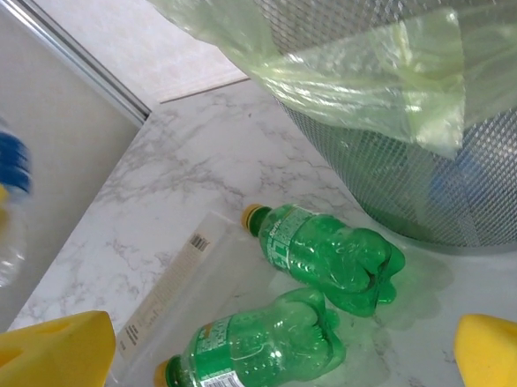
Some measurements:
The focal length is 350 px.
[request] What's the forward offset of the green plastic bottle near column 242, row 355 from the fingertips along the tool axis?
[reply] 10.2 centimeters
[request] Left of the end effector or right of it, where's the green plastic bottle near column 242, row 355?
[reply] Left
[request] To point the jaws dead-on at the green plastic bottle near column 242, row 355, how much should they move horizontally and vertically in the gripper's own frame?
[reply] Left: 2.9 centimeters; down: 12.8 centimeters
